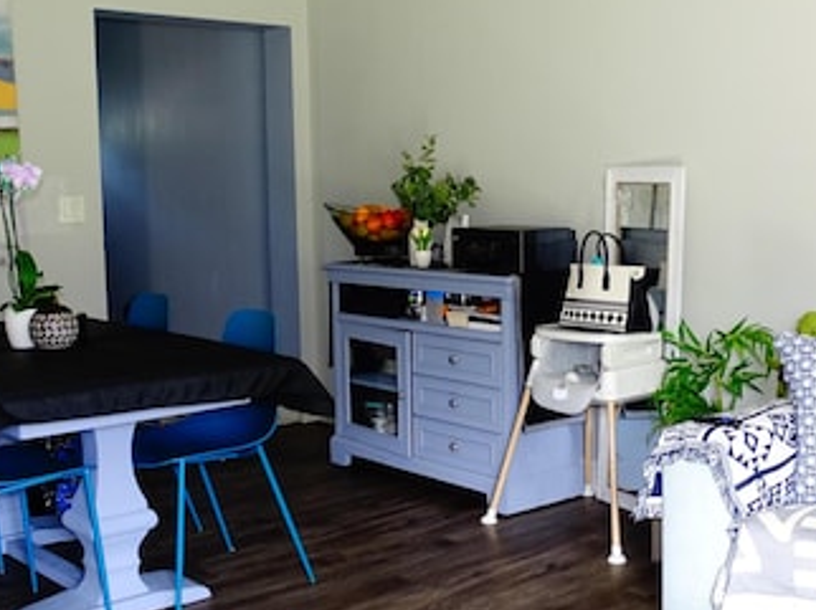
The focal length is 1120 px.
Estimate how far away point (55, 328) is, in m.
3.613
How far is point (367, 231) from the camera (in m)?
4.934
